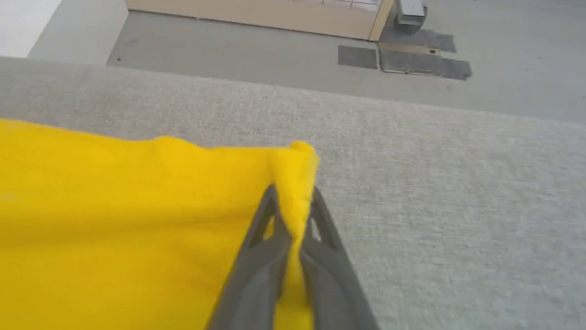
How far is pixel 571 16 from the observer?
32.69 inches

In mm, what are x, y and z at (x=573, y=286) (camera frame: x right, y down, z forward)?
(106, 46, 139)

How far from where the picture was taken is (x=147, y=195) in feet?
0.465

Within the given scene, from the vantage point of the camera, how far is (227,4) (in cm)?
62.6

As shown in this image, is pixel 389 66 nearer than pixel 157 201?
No

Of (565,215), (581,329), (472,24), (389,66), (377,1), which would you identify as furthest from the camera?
(472,24)

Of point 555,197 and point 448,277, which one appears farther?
point 555,197

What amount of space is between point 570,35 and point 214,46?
2.597 feet

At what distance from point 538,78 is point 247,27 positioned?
59.8cm

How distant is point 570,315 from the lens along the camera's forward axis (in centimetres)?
13.4

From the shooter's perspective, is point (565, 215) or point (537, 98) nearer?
point (565, 215)

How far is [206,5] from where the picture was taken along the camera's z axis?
629mm

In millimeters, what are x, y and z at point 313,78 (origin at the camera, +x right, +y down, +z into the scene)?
(37, -155, 656)

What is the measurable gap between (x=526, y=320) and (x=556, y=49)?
34.74 inches

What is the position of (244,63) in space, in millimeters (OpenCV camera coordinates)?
(-89, -188, 669)

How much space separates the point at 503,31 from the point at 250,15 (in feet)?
1.849

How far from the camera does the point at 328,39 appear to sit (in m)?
0.691

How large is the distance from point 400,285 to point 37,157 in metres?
0.157

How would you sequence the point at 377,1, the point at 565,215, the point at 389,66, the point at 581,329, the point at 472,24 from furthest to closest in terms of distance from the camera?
1. the point at 472,24
2. the point at 389,66
3. the point at 377,1
4. the point at 565,215
5. the point at 581,329

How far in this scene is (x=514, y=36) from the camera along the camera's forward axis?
2.630ft

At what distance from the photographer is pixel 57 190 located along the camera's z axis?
0.143 meters

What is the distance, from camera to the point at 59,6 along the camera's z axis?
19.22 inches
